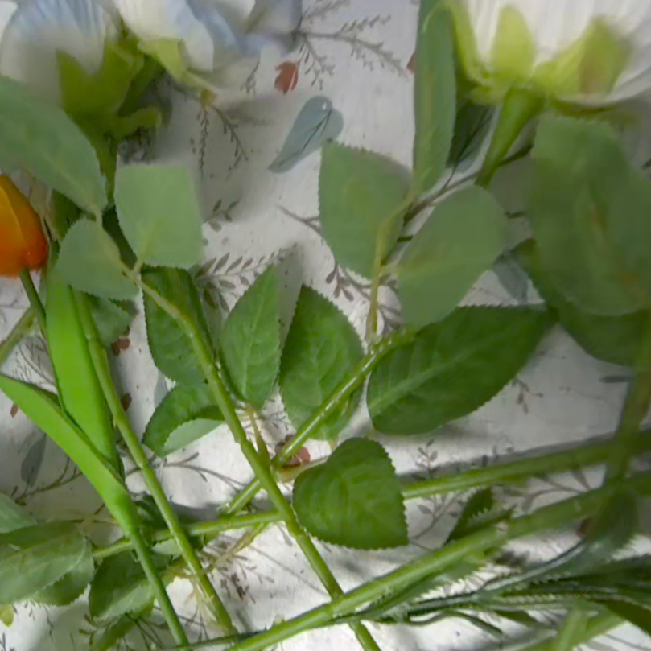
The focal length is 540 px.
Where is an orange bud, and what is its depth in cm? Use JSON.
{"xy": [5, 236], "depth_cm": 24.1}
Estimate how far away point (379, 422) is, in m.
0.178
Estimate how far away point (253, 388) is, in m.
0.198
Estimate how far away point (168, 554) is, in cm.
22.3
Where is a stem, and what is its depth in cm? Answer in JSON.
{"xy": [21, 333], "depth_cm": 28.4}
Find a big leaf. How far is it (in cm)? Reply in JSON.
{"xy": [439, 373], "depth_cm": 16.5}
